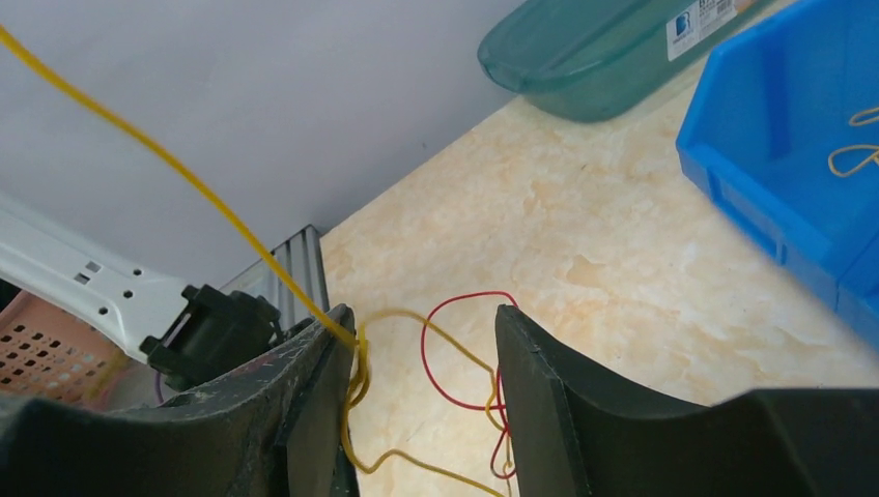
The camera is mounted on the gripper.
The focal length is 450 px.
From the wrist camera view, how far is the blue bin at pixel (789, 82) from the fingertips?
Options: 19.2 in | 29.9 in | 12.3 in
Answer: 12.3 in
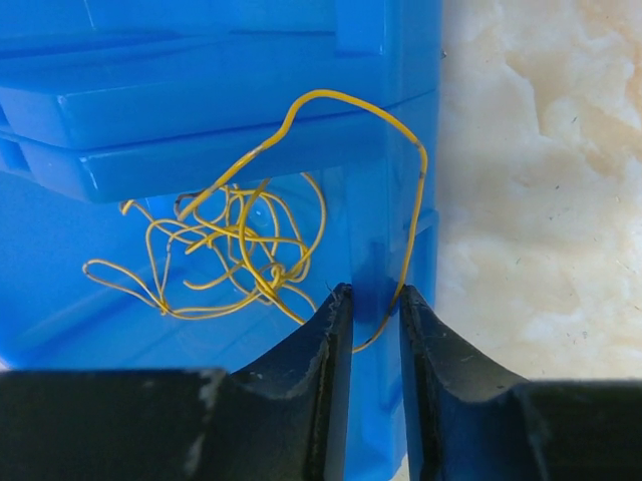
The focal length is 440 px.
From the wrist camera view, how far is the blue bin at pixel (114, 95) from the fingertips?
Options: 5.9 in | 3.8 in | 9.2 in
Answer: 3.8 in
